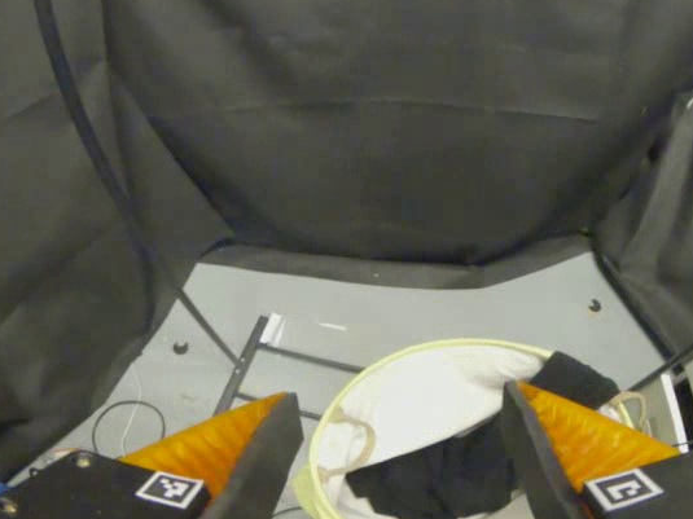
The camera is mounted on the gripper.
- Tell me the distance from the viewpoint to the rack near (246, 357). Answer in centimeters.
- The rack near (246, 357) sits about 98.0 cm away.
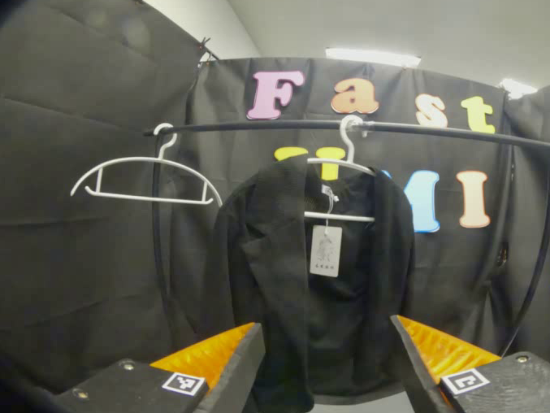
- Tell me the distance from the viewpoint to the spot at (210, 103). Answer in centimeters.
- The spot at (210, 103) sits about 131.0 cm away.
